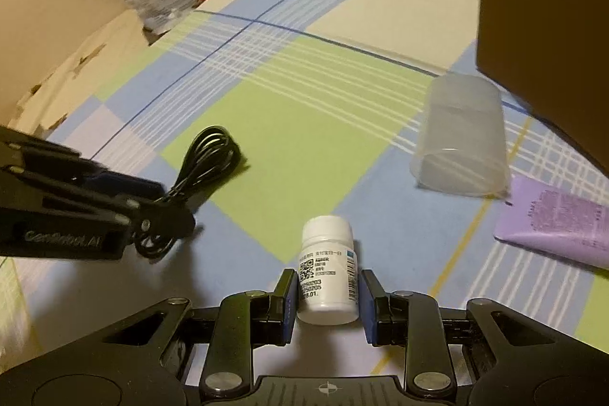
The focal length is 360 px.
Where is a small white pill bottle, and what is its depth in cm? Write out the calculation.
Location: (327, 260)
Edge pixels: (299, 270), (356, 270)
Span in pixels = 356 - 299 = 57 px
Real span: about 2.3 cm
Distance = focal length * real span / span in pixels = 360 * 2.3 / 57 = 14.5 cm
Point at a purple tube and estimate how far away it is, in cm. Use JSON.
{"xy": [541, 217], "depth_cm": 16.1}
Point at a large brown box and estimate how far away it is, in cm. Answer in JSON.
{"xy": [594, 15], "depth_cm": 12.4}
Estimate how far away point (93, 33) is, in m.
1.269
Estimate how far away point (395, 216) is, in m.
0.191
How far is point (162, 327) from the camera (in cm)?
7.3
